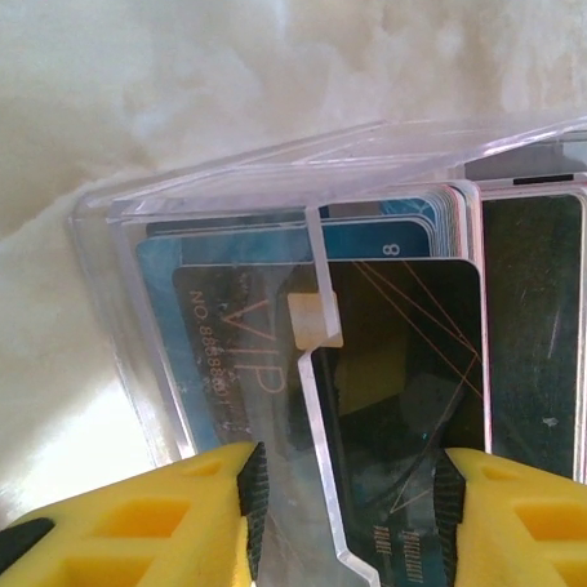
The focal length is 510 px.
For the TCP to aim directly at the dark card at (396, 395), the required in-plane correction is 0.008 m right and 0.015 m up.
